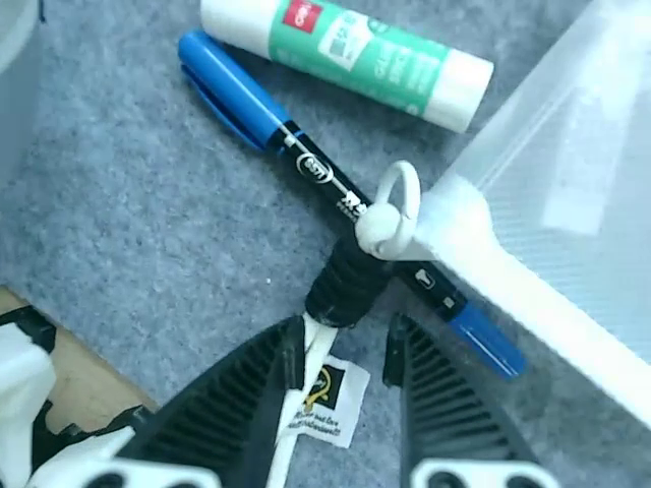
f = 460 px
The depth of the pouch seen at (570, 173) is thirteen centimetres.
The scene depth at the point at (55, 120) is sixteen centimetres.
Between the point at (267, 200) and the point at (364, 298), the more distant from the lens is the point at (267, 200).
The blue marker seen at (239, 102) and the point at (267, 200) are three centimetres apart.
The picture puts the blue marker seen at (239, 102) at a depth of fourteen centimetres.
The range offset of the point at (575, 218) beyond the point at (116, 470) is six centimetres.
